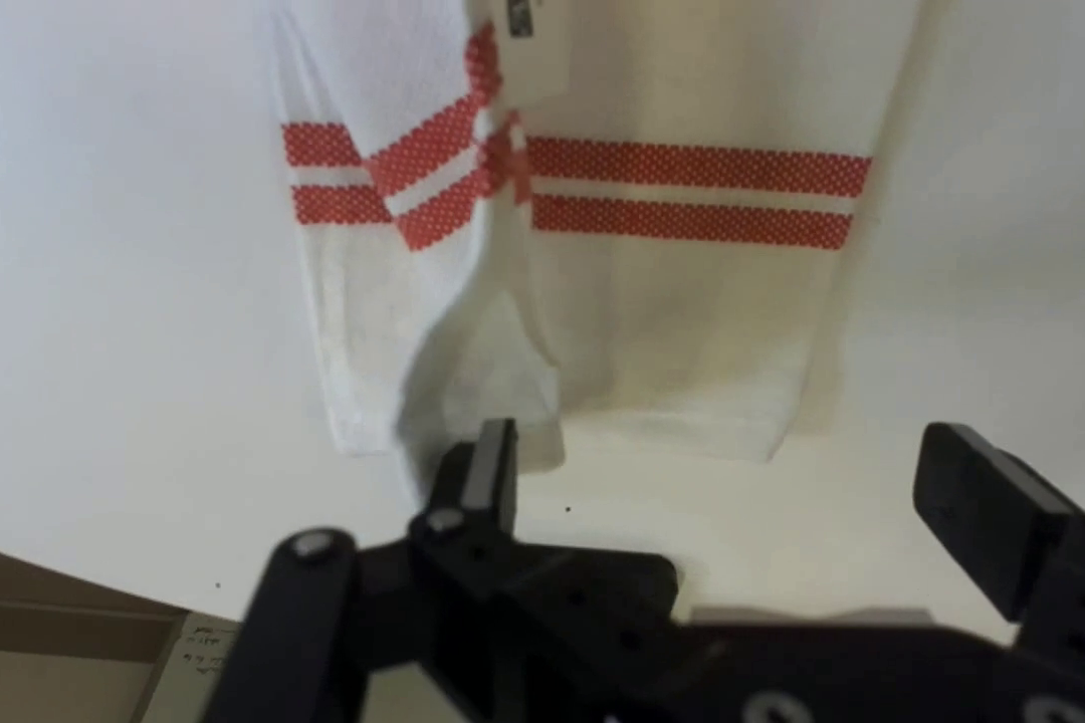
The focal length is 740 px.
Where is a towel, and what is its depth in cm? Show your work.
Pixel: (676, 320)
Opposite edges: (302, 247), (845, 247)
Size in the image = 845 - 302 = 543 px
True size: about 14.1 cm
Distance = focal length * true size / size in the image = 740 * 14.1 / 543 = 19.2 cm
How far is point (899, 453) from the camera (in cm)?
24.3
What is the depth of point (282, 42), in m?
0.16
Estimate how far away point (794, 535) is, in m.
0.27
